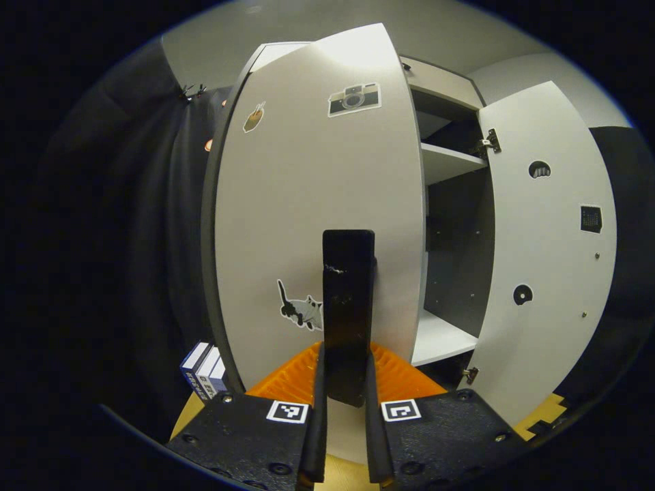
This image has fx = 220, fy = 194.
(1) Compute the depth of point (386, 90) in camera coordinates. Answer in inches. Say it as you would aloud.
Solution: Four inches
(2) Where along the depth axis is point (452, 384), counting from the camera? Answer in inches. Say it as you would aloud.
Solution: Seven inches
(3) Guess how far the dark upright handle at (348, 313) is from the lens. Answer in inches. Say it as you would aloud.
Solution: Four inches
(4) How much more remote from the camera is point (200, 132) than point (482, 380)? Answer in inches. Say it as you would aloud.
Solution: Six inches
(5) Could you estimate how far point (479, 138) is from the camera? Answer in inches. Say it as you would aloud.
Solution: Six inches
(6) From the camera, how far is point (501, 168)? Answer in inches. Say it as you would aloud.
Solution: Five inches
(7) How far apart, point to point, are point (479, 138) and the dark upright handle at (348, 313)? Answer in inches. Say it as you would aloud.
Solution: Eight inches
